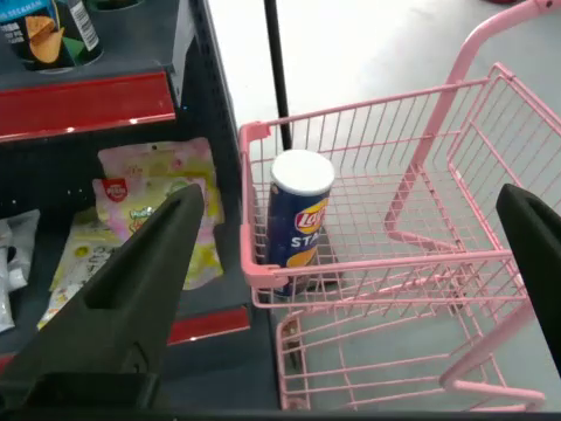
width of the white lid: 6.4 centimeters
